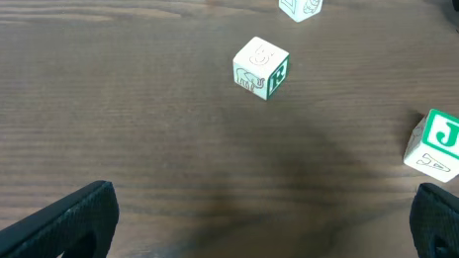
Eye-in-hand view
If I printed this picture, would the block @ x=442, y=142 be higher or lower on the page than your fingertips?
higher
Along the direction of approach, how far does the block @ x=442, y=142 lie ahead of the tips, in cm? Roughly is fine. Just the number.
9
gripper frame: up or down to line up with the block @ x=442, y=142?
down
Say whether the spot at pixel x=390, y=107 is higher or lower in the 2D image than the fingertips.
higher
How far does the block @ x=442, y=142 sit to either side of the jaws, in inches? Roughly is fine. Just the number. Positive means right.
4
